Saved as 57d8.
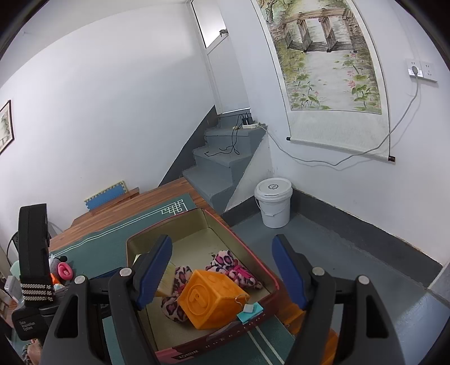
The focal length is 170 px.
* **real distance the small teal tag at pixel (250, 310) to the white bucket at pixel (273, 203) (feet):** 4
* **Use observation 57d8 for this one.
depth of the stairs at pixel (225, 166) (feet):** 5
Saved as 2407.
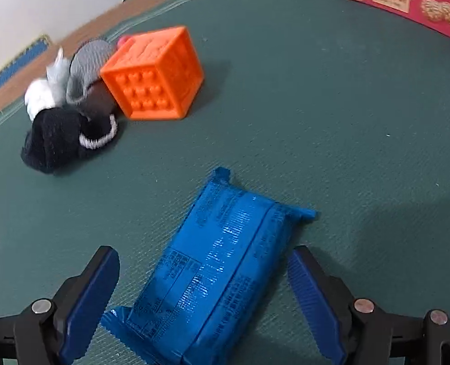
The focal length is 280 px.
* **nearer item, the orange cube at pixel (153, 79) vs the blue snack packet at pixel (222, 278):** blue snack packet
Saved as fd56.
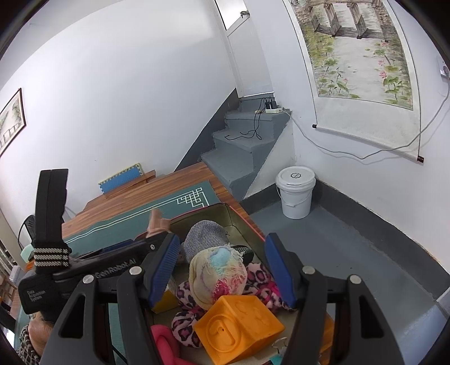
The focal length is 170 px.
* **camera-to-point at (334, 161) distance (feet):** 3
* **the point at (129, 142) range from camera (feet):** 6
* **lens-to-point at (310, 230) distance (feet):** 4
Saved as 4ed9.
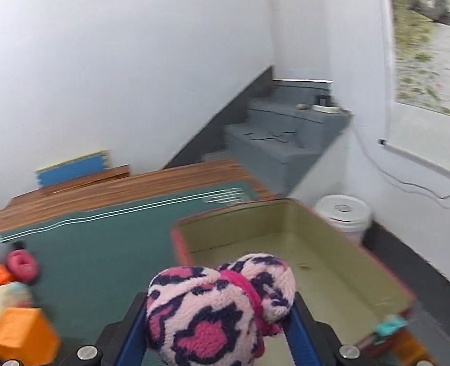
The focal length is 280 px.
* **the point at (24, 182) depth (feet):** 6
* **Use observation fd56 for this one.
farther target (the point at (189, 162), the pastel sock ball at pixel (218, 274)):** point at (189, 162)
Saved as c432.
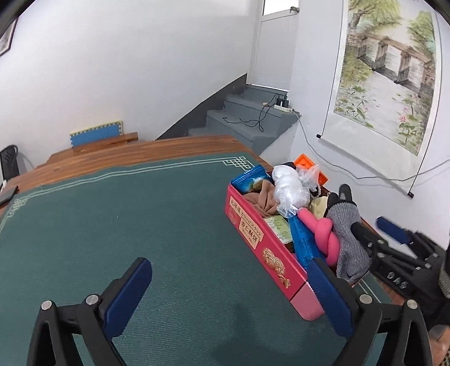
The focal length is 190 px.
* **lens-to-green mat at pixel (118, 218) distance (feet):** 1
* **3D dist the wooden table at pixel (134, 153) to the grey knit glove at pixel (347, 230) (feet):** 2
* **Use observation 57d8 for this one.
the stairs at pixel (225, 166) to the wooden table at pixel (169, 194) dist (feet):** 3
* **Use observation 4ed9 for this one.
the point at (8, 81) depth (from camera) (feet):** 5
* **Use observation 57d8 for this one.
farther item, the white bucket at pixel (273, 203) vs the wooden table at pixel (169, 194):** white bucket
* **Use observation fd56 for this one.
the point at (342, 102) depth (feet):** 2
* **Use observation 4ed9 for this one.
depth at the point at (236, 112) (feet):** 7
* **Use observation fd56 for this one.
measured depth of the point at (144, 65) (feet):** 5
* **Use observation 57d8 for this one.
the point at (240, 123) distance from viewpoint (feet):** 5
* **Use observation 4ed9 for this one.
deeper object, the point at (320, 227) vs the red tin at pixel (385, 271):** point at (320, 227)
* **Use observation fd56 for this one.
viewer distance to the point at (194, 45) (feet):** 5
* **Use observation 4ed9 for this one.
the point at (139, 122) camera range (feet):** 6
